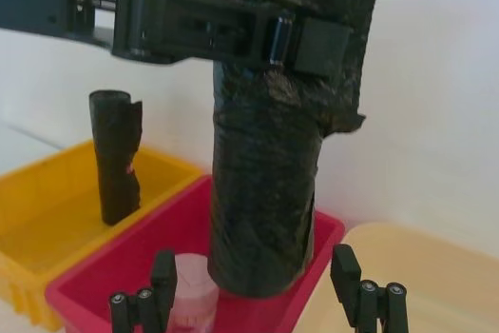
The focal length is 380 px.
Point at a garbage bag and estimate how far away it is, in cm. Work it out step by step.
Pixel: (275, 116)
Opposite edges: (214, 117), (361, 123)
Apparent span = √((361 − 214)² + (123 − 117)²) = 147 px
Real span ≈ 5.9 cm
Distance from the camera = focal length × real span / apparent span = 380 × 5.9 / 147 = 15.3 cm
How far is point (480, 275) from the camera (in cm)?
36.7
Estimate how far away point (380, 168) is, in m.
0.385
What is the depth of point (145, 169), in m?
0.506
